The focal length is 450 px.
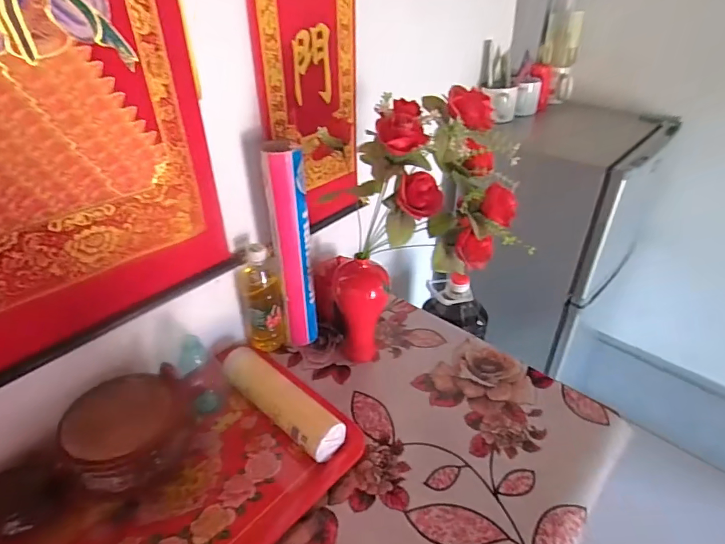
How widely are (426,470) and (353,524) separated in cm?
12.7

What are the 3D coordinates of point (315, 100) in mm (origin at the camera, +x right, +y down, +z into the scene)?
(-80, -287, 755)

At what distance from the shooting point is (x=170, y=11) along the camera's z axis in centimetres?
52.7

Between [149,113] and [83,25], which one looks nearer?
[83,25]

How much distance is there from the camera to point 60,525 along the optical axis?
1.835 ft

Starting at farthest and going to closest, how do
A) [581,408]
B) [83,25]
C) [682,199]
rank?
[682,199] > [581,408] > [83,25]

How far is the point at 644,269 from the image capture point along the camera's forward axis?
1.382 meters

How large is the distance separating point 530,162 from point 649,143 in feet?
1.297

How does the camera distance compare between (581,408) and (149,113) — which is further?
(581,408)

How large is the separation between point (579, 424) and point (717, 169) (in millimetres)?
894

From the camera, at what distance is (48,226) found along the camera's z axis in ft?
1.698

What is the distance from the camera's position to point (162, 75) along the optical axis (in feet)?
1.780

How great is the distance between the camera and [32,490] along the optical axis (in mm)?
563

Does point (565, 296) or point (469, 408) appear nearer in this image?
point (469, 408)

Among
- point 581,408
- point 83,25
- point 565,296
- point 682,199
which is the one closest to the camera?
point 83,25

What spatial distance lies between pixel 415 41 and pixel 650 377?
1180 millimetres

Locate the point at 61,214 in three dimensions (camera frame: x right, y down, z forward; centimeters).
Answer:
(-35.4, -6.7, 52.4)

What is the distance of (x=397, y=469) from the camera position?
2.109ft

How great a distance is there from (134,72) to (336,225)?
483 mm

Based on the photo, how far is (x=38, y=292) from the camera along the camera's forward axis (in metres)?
0.543

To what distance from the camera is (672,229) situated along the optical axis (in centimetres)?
129.2

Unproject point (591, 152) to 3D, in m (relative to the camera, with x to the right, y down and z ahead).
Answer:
(0.638, -0.333, 1.260)

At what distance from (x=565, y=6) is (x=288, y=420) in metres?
1.209
